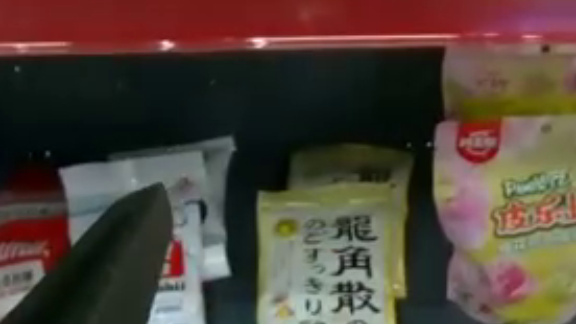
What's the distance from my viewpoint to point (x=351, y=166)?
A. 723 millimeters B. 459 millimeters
A.
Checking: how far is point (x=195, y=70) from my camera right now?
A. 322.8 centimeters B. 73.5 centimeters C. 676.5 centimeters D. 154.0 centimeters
B.
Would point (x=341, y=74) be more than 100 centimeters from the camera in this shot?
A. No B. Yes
A.
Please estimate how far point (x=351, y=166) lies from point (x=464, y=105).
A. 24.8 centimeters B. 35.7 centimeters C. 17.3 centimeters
C.
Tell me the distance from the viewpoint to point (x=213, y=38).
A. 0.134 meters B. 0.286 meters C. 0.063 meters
B.
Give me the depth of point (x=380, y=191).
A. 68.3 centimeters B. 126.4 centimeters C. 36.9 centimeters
A.
